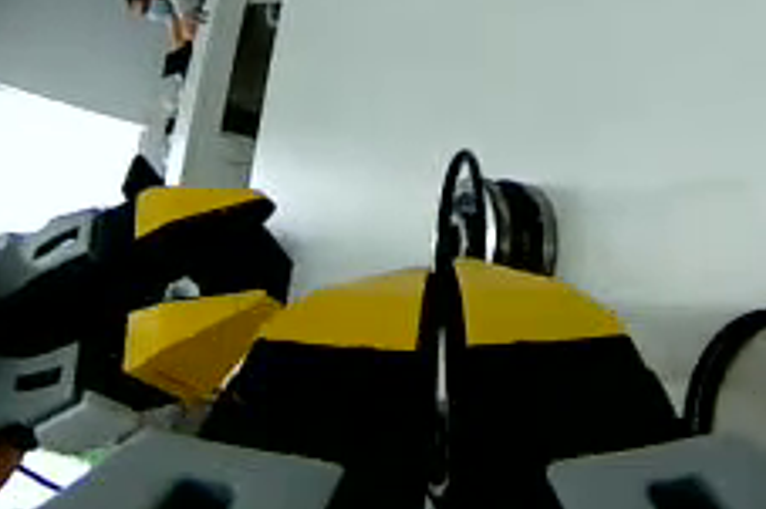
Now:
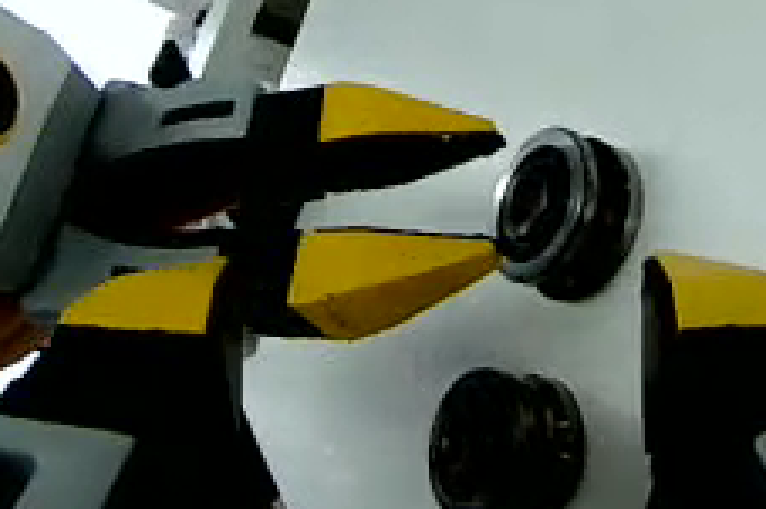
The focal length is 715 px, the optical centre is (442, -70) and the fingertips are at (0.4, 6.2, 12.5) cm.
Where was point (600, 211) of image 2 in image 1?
[517, 242]
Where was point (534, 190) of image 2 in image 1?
[457, 234]
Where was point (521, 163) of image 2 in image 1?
[447, 212]
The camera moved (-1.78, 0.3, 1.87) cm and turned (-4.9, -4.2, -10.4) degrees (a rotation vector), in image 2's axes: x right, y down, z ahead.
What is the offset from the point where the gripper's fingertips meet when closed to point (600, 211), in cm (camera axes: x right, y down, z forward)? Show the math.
In image 1: (517, 242)
Lens distortion: too large to triangulate
Estimated depth ~ 15.0 cm
Right of the camera ~ 3.6 cm
Down from the camera ~ 6.4 cm
Offset = (right, down, depth) - fingertips = (3.6, 6.4, 15.0) - (0.4, 6.2, 12.5) = (3.2, 0.2, 2.5) cm
If I closed now, would that point be between the fingertips? no
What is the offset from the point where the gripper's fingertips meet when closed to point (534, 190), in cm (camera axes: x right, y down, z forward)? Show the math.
In image 1: (457, 234)
Lens distortion: too large to triangulate
Estimated depth ~ 16.7 cm
Right of the camera ~ 2.3 cm
Down from the camera ~ 6.4 cm
Offset = (right, down, depth) - fingertips = (2.3, 6.4, 16.7) - (0.4, 6.2, 12.5) = (1.9, 0.2, 4.2) cm
If I closed now, would that point be between the fingertips? no
